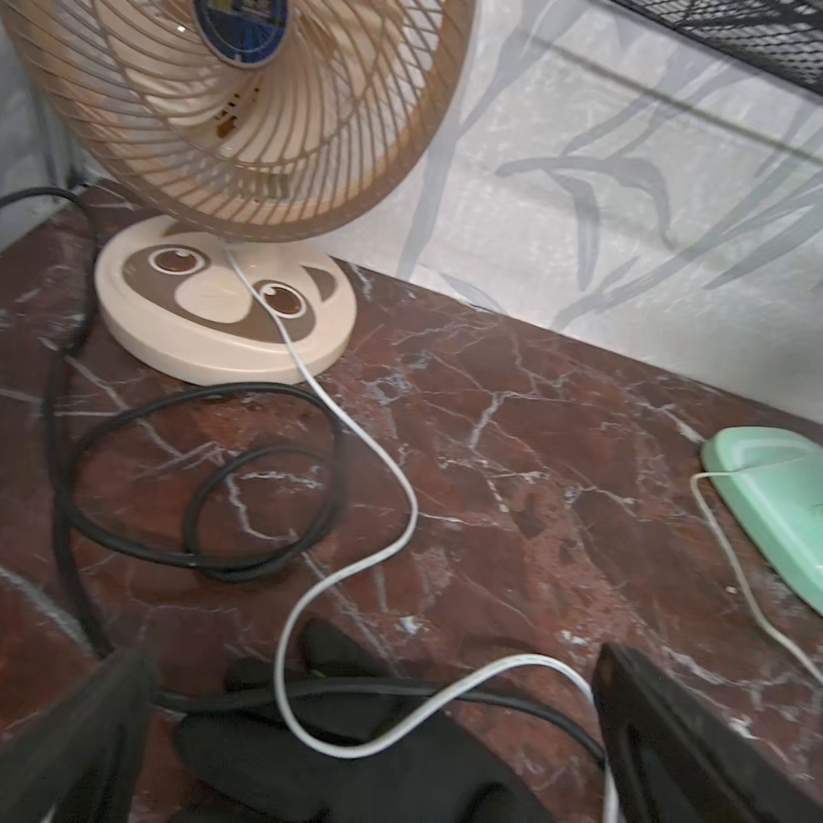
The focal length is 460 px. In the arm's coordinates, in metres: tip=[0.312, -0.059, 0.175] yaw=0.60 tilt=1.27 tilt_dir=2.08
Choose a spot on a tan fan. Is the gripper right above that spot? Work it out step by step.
Tan fan: pixel (260, 112)
Where the gripper would land: (273, 791)
Gap right in the picture ≈ -0.070 m
Gap up in the picture ≈ 0.257 m
Picture right, in the arm's axes = (cos(yaw), sin(yaw)) = (cos(0.60), sin(0.60)) = (0.825, 0.565)
Picture up, in the arm's axes = (-sin(yaw), cos(yaw)) = (-0.565, 0.825)
Move = gap right * picture right + gap up * picture up = -0.070 * (0.825, 0.565) + 0.257 * (-0.565, 0.825) = (-0.203, 0.172) m
Goal = tip + move = (0.312, -0.059) + (-0.203, 0.172) = (0.109, 0.113) m
Distance to move = sqrt((-0.203)^2 + 0.172^2) = 0.266 m
Lined up (within 0.02 m)? 0.266 >= 0.02, so no
